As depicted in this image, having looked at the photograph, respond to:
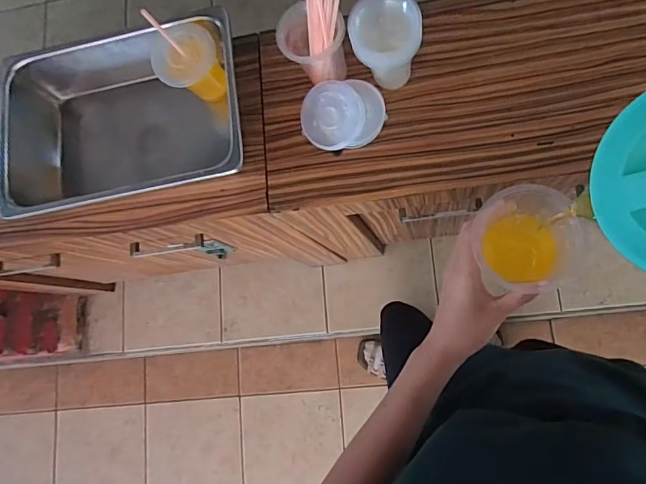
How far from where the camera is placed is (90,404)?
1.422m

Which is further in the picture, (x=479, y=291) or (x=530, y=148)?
(x=530, y=148)

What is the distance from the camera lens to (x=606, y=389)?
0.381m

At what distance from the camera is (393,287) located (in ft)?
3.976

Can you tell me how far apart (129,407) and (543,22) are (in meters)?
1.408

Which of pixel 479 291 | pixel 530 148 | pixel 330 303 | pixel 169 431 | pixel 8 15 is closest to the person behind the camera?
pixel 479 291

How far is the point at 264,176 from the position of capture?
27.75 inches

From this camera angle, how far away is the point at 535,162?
0.616m

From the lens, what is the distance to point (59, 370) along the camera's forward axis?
1452mm

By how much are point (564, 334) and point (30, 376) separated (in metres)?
1.575

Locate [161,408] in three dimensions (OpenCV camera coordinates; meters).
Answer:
(-0.457, 0.479, 1.389)

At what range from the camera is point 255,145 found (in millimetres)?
712

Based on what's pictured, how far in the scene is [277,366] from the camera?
4.391ft

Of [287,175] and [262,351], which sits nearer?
[287,175]

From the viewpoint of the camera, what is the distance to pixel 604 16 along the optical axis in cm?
61.1

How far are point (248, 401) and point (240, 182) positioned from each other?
0.828m

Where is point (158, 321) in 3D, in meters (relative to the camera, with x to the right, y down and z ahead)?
(-0.437, 0.213, 1.300)

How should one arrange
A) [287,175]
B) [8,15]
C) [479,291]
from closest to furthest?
[479,291] → [287,175] → [8,15]

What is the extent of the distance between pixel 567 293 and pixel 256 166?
829 millimetres

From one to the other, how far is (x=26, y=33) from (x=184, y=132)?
4.071 ft

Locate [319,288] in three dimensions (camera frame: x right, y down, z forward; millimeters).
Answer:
(-5, 123, 1241)

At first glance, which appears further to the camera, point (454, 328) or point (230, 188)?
point (230, 188)

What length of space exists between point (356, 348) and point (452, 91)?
812mm
